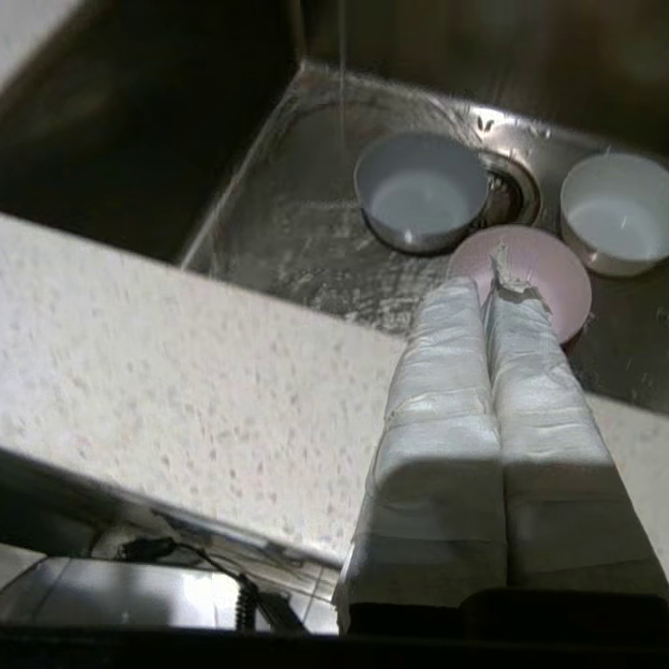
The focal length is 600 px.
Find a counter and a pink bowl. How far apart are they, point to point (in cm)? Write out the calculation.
Counter: at (102, 345), depth ≈ 24.9 cm
Pink bowl: at (544, 269), depth ≈ 54.3 cm
Difference across the image ≈ 25.3 cm
Depth difference = 54.3 - 24.9 = 29.4 cm
Straight-line distance = √(difference across the image² + depth difference²) = √(25.3² + 29.4²) = 38.8 cm
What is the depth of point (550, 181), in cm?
61.9
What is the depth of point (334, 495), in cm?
22.5
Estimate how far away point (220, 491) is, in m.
0.224
